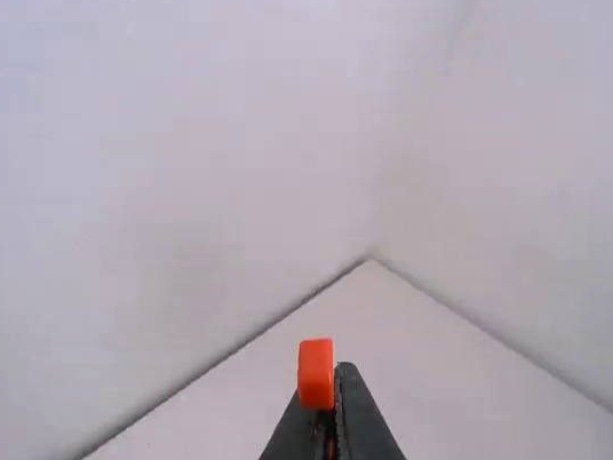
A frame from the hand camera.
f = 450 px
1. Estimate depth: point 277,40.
Roughly 49.0 cm.
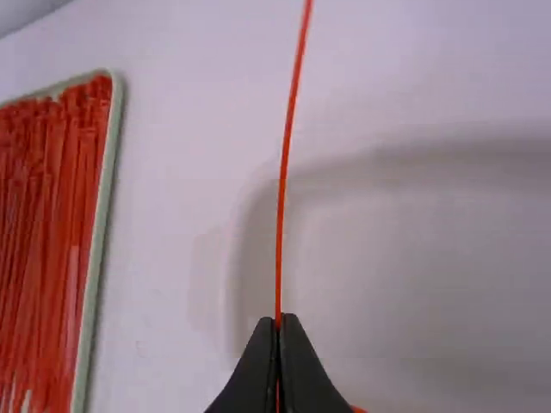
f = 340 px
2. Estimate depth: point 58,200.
Roughly 33.0 cm.
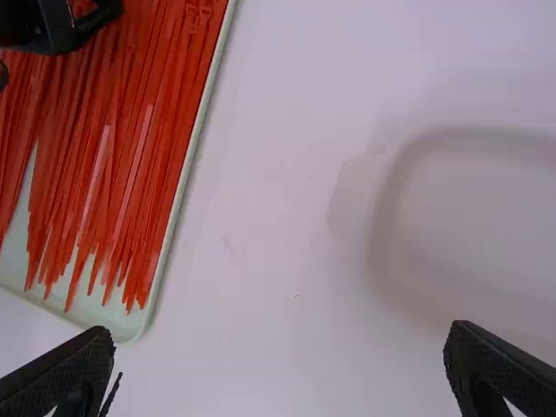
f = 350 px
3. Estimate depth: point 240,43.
Roughly 30.9 cm.
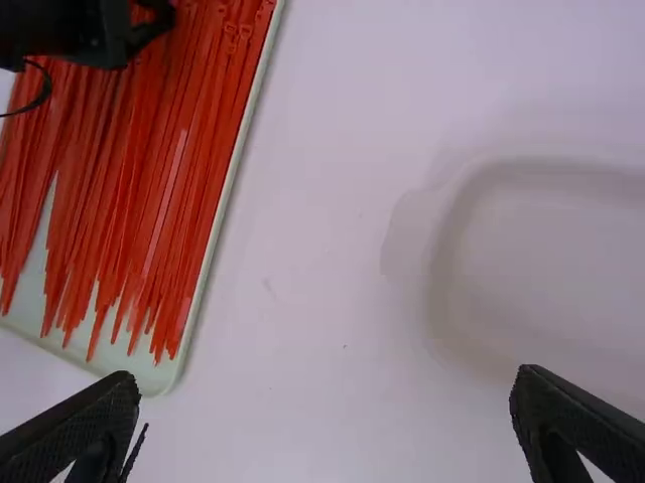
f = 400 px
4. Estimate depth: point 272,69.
Roughly 31.3 cm.
